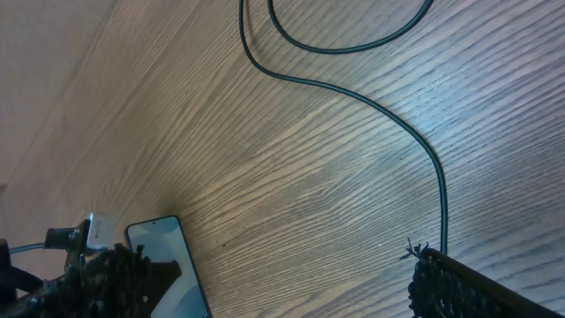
(1) Next, the distance between the spot at pixel (x=241, y=82) and the spot at pixel (x=322, y=96).
[A] 11 cm
[B] 16 cm
Solution: [A]
(2) The spot at pixel (x=300, y=93) is how far from the spot at pixel (x=175, y=26)?
[A] 23 cm
[B] 7 cm
[C] 4 cm
[D] 13 cm
Solution: [A]
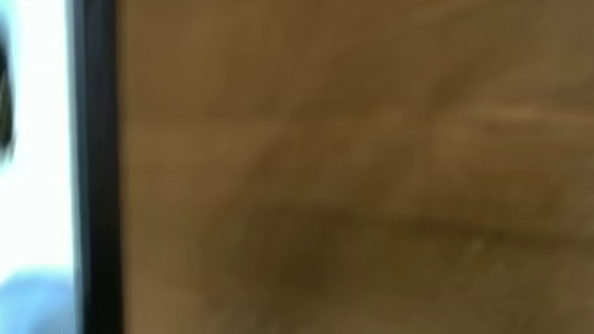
(3) Next, the distance between the spot at pixel (x=513, y=160) and the spot at pixel (x=14, y=145).
[A] 28 cm
[B] 41 cm
Solution: [A]
(4) The spot at pixel (x=493, y=169) is how far from the spot at pixel (x=129, y=197)?
[A] 44 cm
[B] 92 cm
Solution: [A]
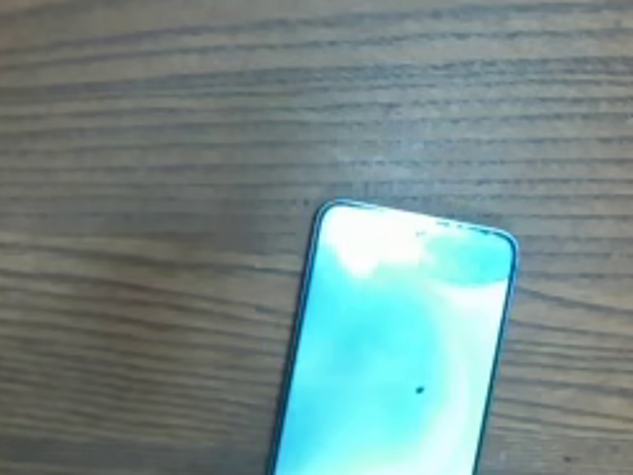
(5) Next, the distance between the spot at pixel (x=501, y=279) and the spot at pixel (x=345, y=264).
[A] 4 cm
[B] 6 cm
[C] 9 cm
[D] 13 cm
Solution: [B]
(6) The spot at pixel (x=312, y=200) is how far from the spot at pixel (x=562, y=317)?
[A] 1 cm
[B] 10 cm
[C] 2 cm
[D] 5 cm
Solution: [B]
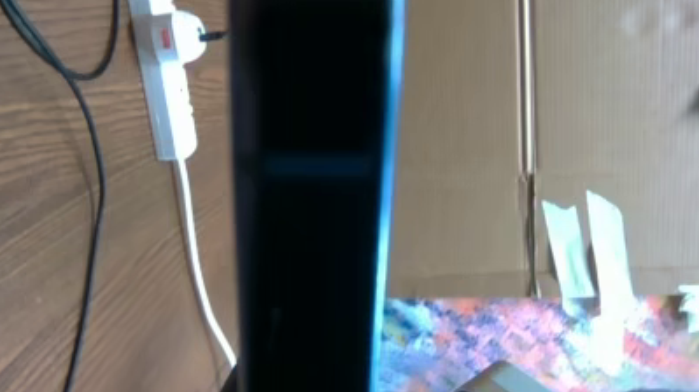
(7) Next, the distance between the spot at pixel (x=470, y=193) and the spot at pixel (x=107, y=186).
[A] 22 cm
[B] 64 cm
[C] 45 cm
[D] 31 cm
Solution: [B]
(8) The spot at pixel (x=37, y=147) is how far from the spot at pixel (x=62, y=375)?
[A] 17 cm
[B] 31 cm
Solution: [A]
